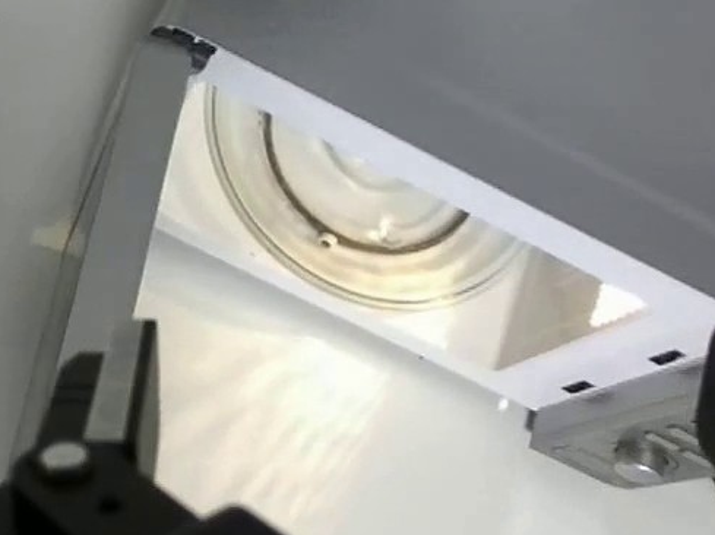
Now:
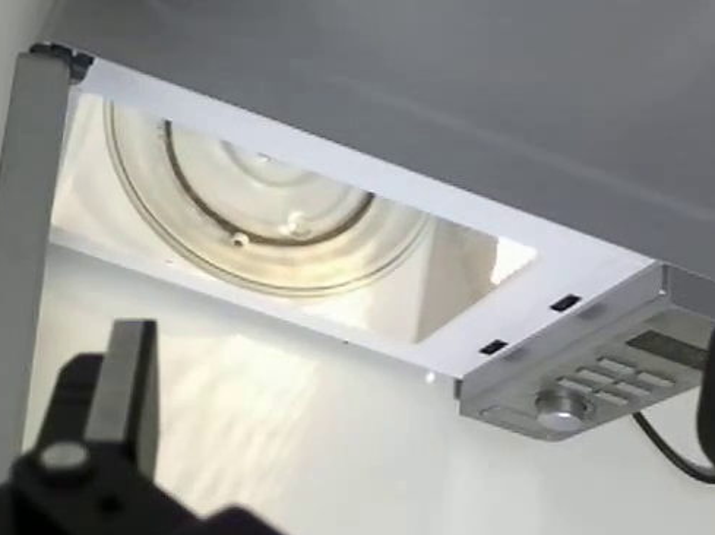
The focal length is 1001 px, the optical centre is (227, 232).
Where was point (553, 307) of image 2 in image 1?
[652, 359]
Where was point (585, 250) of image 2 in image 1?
[697, 309]
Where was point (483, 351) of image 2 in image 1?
[566, 389]
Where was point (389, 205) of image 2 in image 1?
[486, 227]
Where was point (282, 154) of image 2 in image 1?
[388, 164]
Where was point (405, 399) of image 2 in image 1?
[475, 424]
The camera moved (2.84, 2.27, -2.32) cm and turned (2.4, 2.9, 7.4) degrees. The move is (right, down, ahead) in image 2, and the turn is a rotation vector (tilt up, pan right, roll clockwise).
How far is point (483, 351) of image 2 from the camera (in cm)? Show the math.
Same point in image 1: (566, 389)
Lens distortion: small
With the camera's turn undone = (566, 389) rotated by (-2.4, -2.9, -7.4) degrees = (532, 388)
Disparity in x = 532 - 483 = 49 px
Pixels from centre = 532 - 227 = 305 px
Depth = (focal length * move right - pixels from centre * move ahead) / disparity = (1001 * 2.84 - 305 * (-2.32)) / 49 = (2842.84 - (-707.6)) / 49 = 3550.44 / 49 = 72.5 cm
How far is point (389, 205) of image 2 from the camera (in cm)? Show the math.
Same point in image 1: (486, 227)
Lens distortion: small
With the camera's turn undone = (486, 227) rotated by (-2.4, -2.9, -7.4) degrees = (433, 239)
Disparity in x = 433 - 389 = 44 px
Pixels from centre = 433 - 227 = 206 px
Depth = (focal length * move right - pixels from centre * move ahead) / disparity = (1001 * 2.84 - 206 * (-2.32)) / 44 = (2842.84 - (-477.92)) / 44 = 3320.76 / 44 = 75.5 cm
